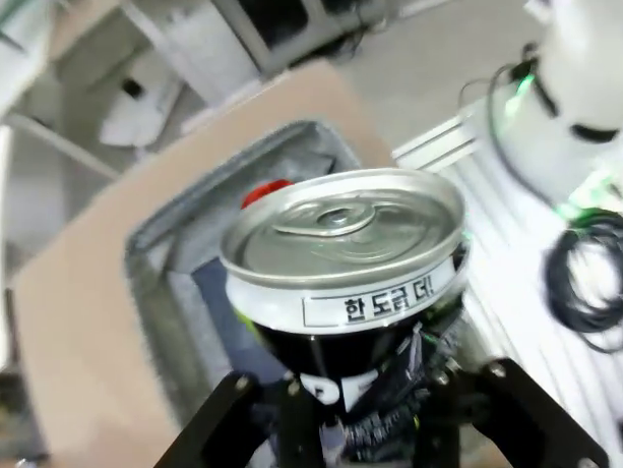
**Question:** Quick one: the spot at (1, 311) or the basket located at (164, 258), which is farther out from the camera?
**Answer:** the spot at (1, 311)

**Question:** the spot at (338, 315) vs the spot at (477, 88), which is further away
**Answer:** the spot at (477, 88)

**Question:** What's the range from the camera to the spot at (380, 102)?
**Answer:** 137.1 cm

